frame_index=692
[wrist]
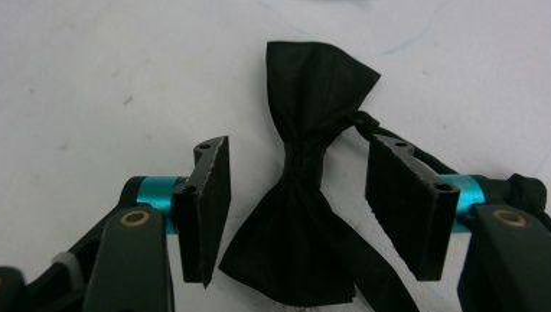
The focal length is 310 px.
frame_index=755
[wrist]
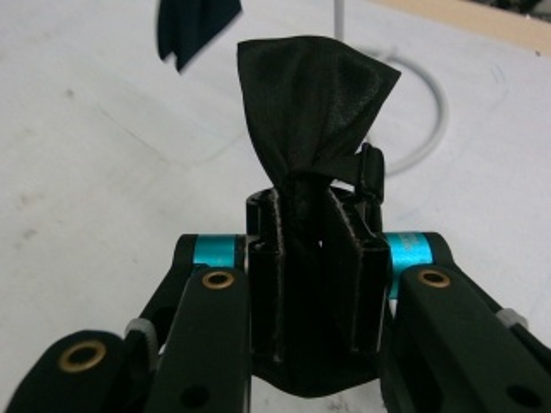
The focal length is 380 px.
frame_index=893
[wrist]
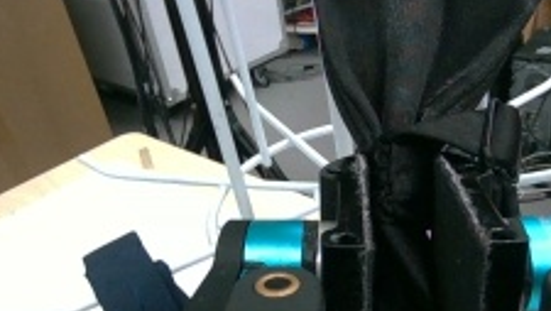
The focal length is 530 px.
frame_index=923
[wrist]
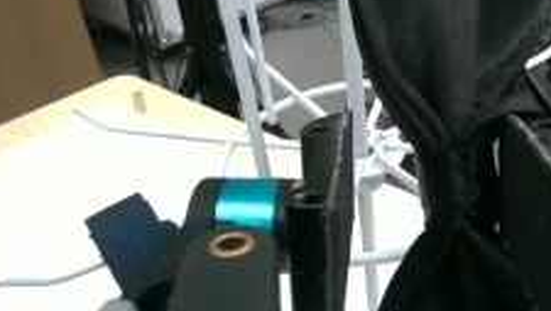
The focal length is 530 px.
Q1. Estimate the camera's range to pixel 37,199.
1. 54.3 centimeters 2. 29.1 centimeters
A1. 1. 54.3 centimeters

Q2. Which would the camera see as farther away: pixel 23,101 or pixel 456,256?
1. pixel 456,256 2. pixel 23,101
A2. 2. pixel 23,101

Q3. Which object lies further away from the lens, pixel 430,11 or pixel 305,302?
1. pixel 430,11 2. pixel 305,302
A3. 1. pixel 430,11

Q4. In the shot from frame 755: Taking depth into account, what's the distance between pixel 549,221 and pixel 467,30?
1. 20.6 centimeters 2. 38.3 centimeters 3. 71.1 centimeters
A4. 1. 20.6 centimeters

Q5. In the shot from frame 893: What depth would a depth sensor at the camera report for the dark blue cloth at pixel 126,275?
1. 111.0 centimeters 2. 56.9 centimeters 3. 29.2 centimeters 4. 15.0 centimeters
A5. 4. 15.0 centimeters

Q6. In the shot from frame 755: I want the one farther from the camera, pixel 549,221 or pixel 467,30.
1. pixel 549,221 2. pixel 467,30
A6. 2. pixel 467,30

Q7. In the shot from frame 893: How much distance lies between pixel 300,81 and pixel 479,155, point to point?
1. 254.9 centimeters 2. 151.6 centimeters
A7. 1. 254.9 centimeters

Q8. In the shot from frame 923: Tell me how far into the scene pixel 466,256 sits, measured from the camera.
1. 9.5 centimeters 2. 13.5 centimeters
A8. 1. 9.5 centimeters

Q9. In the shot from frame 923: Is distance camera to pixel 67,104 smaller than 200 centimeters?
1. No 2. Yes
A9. 2. Yes

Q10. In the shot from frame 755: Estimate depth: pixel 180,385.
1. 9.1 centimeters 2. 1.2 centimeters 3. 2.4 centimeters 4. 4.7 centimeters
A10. 4. 4.7 centimeters

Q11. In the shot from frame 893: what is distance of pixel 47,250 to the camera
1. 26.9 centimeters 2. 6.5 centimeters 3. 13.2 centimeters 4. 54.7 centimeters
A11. 4. 54.7 centimeters

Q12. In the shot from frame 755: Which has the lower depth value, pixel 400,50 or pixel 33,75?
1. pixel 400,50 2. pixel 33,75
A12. 1. pixel 400,50

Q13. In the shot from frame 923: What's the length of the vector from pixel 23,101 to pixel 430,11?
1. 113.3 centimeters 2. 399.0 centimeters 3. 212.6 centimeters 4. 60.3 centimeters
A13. 3. 212.6 centimeters

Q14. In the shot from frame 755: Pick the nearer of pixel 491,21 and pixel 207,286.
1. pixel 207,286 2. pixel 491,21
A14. 1. pixel 207,286

